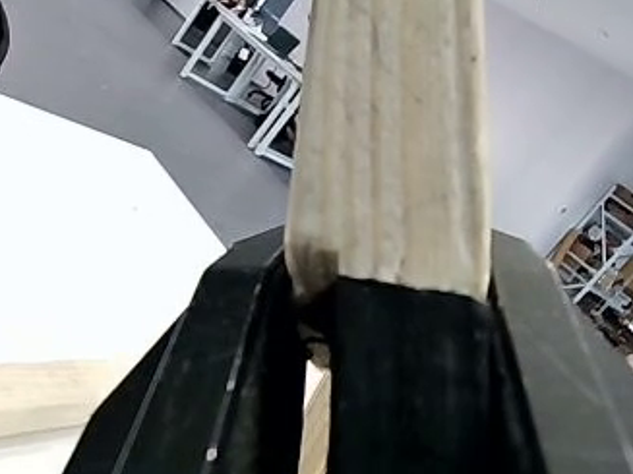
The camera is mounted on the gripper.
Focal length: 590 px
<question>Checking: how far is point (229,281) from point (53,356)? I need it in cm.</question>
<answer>36.5 centimetres.</answer>
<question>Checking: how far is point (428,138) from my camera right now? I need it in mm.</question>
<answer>72 millimetres.</answer>
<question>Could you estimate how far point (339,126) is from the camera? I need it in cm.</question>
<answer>7.5 centimetres.</answer>
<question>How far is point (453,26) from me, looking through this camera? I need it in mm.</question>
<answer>78 millimetres.</answer>
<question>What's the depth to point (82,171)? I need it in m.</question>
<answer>0.636 metres.</answer>
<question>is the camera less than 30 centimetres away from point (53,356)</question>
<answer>No.</answer>
